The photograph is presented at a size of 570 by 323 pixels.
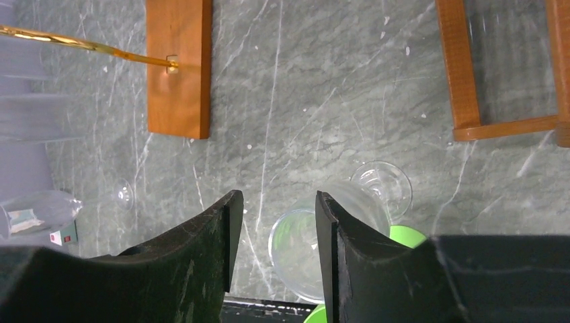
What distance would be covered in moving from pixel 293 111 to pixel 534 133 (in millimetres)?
240

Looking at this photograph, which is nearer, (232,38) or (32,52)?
(232,38)

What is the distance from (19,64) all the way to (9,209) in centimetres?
51.7

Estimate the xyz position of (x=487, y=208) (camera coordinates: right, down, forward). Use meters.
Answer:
(0.188, 0.046, 0.275)

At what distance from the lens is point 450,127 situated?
28.2 centimetres

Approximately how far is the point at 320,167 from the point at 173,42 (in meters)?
0.285

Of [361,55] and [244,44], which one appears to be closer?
[361,55]

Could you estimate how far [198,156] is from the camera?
17.88 inches

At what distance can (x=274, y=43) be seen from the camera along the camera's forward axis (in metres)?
0.365

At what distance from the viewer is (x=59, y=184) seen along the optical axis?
699mm

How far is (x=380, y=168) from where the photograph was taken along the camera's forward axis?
32.0 cm

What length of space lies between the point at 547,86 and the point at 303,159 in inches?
9.48

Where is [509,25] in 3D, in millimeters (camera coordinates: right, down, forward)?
(186, -114, 244)

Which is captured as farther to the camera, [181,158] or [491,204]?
[181,158]

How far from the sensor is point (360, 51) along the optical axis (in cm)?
31.5

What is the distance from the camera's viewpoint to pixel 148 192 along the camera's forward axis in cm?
52.9

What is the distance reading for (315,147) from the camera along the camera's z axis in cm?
35.5

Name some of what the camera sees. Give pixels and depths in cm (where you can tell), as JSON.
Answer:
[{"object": "clear glass", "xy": [296, 249]}, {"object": "shelf", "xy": [462, 67], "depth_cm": 25.2}]
